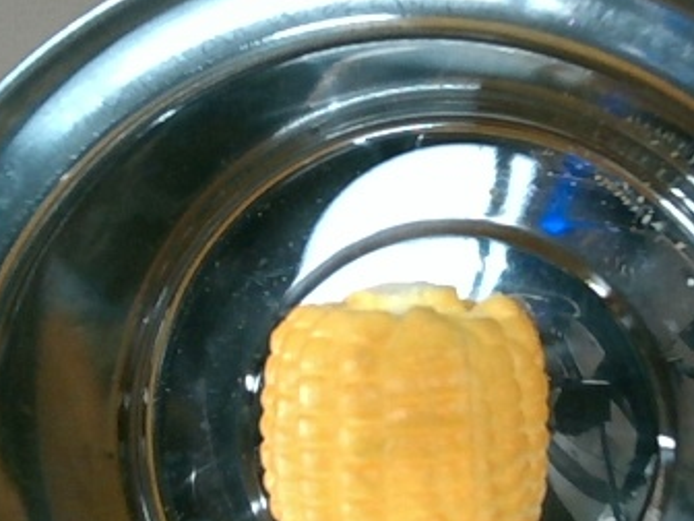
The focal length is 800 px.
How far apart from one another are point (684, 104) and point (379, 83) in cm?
7.5

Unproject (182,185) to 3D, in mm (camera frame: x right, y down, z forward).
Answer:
(-40, -19, 209)

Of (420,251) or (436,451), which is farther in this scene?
(420,251)

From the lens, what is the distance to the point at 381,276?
9.60 inches

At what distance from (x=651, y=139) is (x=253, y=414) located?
0.467 feet

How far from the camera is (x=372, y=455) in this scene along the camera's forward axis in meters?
0.124

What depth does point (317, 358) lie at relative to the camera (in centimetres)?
12.9

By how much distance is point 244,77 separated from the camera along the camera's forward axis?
179 mm

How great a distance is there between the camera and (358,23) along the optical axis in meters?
0.164

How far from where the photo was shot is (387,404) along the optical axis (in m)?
0.124

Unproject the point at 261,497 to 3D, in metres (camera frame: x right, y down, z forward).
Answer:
(-0.026, 0.073, 0.251)

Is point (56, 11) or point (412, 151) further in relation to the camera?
point (56, 11)

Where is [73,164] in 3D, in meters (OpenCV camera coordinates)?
(-0.057, -0.020, 0.179)

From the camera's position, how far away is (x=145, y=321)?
0.755ft

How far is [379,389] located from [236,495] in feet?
0.449

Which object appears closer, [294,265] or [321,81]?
[321,81]

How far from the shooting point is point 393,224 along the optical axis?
0.783ft

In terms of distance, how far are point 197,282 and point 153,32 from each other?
85 millimetres

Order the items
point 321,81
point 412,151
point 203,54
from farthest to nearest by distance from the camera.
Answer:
point 412,151 → point 321,81 → point 203,54

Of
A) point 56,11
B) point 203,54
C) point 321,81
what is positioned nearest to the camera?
point 203,54

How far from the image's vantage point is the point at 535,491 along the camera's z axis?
131 millimetres
